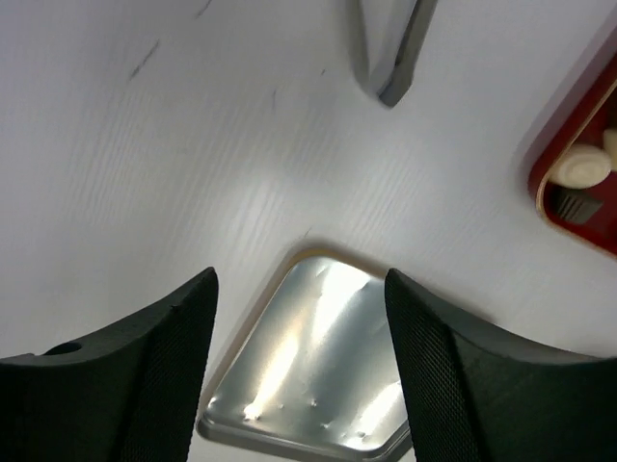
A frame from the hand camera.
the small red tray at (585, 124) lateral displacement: 15.6 cm to the right
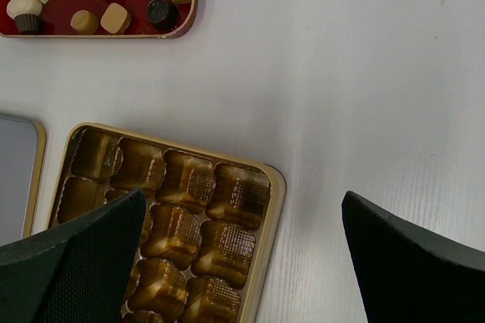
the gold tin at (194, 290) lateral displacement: 4.0 cm to the left
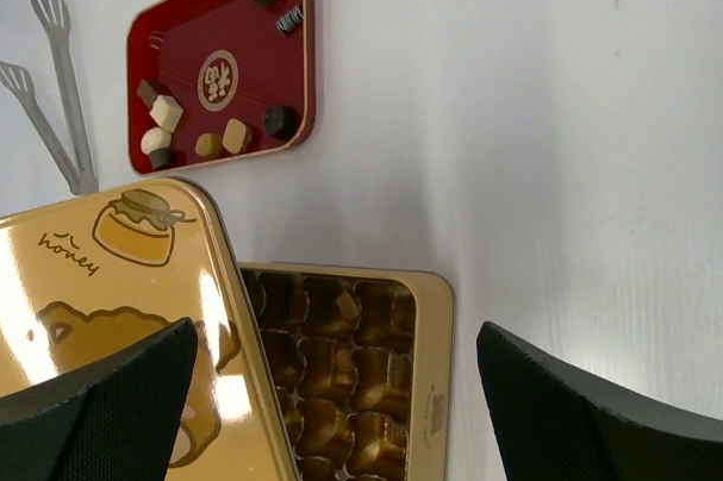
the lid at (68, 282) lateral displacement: 10.4 cm to the left
